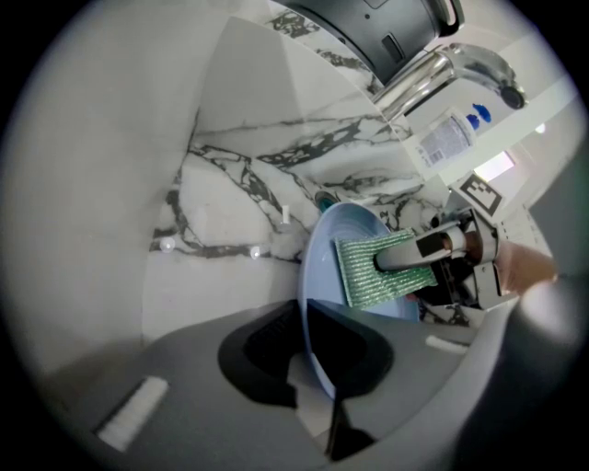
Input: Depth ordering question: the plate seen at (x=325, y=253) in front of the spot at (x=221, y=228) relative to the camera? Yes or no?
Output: no
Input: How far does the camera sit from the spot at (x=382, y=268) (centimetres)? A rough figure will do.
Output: 14 centimetres
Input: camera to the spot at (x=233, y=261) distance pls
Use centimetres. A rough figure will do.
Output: 10 centimetres
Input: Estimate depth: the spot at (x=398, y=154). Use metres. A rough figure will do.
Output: 0.16 metres
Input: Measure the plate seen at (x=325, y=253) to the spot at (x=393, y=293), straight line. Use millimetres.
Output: 90 millimetres
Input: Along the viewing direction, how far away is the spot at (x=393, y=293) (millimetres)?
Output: 127 millimetres
